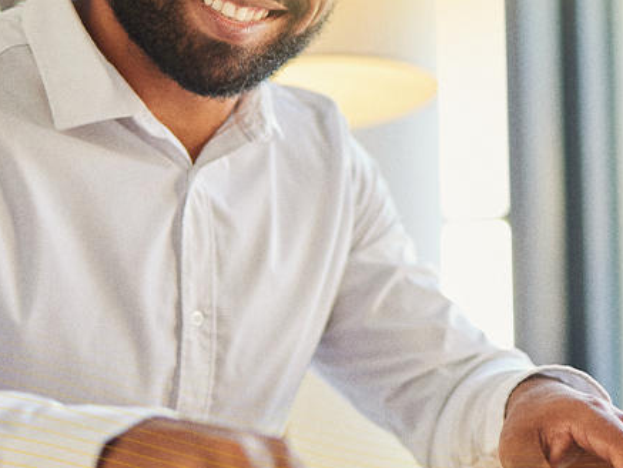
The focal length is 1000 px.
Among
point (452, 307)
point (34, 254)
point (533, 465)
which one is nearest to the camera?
point (533, 465)

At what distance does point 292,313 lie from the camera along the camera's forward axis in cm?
77

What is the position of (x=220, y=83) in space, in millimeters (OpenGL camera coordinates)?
(-67, 111, -746)

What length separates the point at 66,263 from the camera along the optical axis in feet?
2.15

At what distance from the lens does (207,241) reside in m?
0.72

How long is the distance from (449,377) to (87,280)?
265 millimetres

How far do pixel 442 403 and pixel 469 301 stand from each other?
160 centimetres

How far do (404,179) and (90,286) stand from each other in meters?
1.67

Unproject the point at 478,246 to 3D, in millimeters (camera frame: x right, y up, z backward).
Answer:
(388, -28, -2320)

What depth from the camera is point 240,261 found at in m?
0.74

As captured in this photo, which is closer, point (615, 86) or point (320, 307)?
point (320, 307)

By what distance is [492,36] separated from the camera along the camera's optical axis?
228 cm

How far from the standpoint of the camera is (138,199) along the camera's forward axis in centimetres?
69

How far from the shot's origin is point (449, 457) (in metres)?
0.62

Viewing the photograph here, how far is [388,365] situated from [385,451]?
1.26ft

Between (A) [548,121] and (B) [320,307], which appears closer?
(B) [320,307]

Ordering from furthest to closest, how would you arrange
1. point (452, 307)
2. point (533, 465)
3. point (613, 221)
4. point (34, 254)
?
point (613, 221) > point (452, 307) > point (34, 254) > point (533, 465)

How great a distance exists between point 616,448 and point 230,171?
1.24 ft

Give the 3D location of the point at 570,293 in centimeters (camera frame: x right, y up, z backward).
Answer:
(53, -12, -203)

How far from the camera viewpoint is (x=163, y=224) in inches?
27.4

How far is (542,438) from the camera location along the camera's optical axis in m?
0.54

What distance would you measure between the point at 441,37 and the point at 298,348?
166 centimetres

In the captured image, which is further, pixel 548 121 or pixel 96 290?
pixel 548 121
